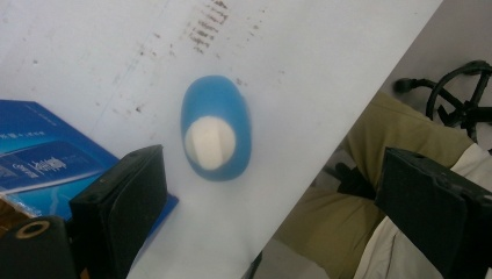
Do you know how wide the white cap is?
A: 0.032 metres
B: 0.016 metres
A: 0.032 metres
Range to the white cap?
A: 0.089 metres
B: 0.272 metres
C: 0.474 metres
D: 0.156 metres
D: 0.156 metres
